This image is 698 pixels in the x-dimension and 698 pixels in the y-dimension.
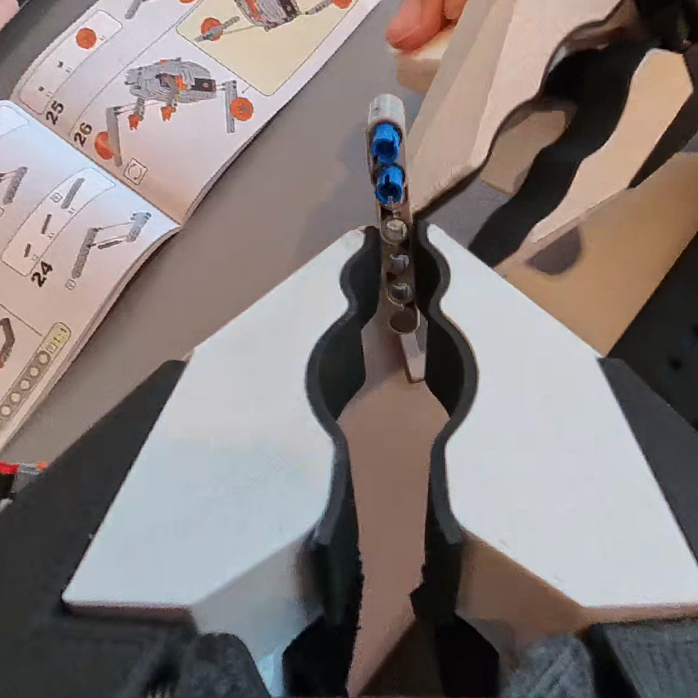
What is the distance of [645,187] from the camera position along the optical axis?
35.4 centimetres

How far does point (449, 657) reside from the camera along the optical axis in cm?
31.8

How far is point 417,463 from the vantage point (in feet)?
1.137

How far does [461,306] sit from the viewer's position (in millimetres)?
105

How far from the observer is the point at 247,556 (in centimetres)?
7.2

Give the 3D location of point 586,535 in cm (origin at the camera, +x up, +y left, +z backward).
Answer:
(-2.0, -2.6, -7.1)

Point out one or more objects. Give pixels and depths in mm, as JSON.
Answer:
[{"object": "open instruction booklet", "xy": [75, 171], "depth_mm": 360}, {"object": "grey beam", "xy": [397, 247], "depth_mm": 136}]

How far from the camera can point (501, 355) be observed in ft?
0.310

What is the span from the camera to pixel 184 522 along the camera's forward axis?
0.250 ft

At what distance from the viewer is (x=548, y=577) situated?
0.067m

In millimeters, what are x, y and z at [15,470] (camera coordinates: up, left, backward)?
(-41, 114, -250)
